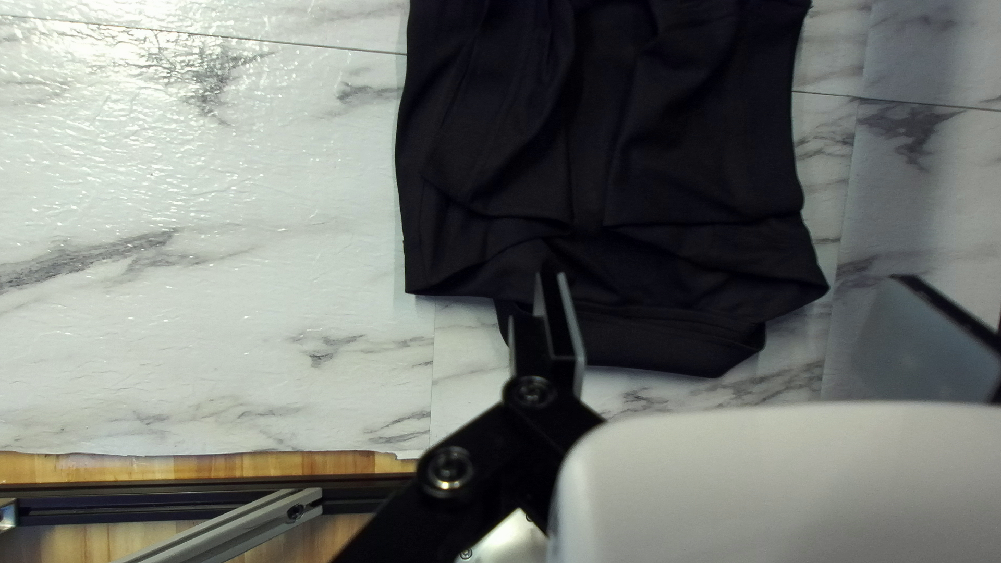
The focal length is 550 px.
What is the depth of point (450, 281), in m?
0.368
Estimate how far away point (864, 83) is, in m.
0.407
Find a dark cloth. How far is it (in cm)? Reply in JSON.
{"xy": [596, 161], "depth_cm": 37.4}
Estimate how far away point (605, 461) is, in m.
0.074
